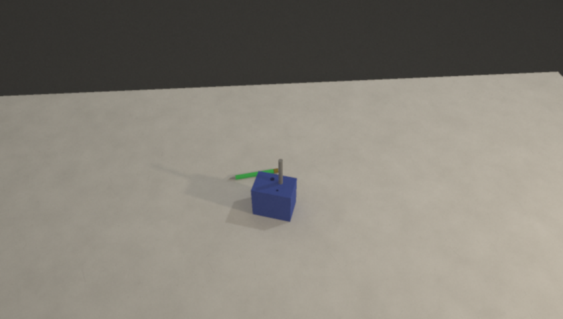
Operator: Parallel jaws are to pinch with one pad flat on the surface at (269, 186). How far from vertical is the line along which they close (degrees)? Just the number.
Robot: 0
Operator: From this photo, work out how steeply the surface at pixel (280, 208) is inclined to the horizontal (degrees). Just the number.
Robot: 90
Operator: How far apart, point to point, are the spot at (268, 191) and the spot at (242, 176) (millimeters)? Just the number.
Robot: 124
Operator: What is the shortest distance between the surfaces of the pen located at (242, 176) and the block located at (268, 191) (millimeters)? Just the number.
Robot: 47
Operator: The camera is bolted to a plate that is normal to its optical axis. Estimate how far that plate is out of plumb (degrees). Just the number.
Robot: 46
